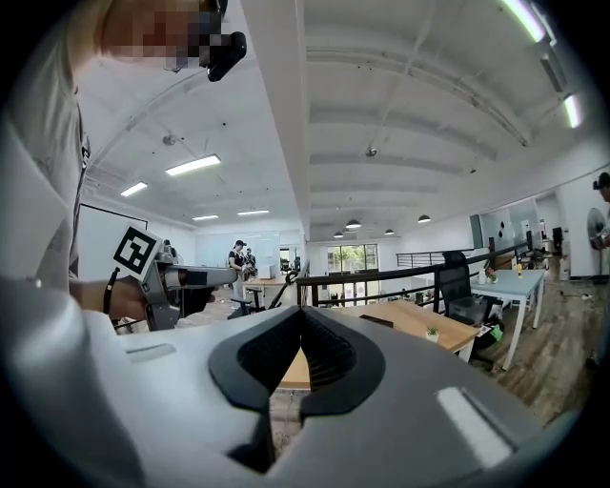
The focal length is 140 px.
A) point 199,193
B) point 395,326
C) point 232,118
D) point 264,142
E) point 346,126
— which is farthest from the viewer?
point 199,193

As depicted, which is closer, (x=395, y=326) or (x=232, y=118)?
(x=395, y=326)

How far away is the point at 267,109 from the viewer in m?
1.976

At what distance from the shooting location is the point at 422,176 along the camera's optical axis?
3.851 meters

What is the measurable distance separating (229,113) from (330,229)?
5.551 m

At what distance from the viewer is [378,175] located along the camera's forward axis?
410.7cm

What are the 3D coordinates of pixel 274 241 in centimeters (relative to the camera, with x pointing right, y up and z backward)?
(-123.7, -7.3, -577.8)

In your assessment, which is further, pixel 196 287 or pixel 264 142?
pixel 264 142

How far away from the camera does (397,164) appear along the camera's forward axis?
3.369 meters

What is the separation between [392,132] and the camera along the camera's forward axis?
95.57 inches

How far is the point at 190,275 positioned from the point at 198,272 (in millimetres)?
14

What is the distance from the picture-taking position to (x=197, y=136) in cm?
216.1

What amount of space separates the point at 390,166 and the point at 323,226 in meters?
3.723

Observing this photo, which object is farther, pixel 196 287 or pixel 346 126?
pixel 346 126

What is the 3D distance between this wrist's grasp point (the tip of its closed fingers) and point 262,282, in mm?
2619

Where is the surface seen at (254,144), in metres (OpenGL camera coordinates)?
(-1.145, 2.130, -2.771)

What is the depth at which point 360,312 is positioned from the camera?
3.335 ft

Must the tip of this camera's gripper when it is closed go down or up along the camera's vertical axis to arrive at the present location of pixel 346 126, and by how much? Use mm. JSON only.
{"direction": "up", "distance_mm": 2332}

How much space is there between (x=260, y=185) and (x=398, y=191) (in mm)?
4924

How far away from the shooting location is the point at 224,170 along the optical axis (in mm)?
3427

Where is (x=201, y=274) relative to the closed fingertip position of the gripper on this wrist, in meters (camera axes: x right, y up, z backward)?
(-0.145, 0.003, -0.076)

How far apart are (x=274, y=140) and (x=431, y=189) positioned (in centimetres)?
590.4

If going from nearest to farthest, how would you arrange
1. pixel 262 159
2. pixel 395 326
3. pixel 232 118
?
1. pixel 395 326
2. pixel 232 118
3. pixel 262 159

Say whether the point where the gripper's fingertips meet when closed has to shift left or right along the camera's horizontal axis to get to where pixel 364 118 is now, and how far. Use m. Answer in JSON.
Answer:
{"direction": "right", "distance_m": 1.110}

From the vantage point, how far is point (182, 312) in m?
0.199

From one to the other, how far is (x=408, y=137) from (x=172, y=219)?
7.983m

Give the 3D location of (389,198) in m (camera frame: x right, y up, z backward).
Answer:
(3.427, 1.679, -5.281)
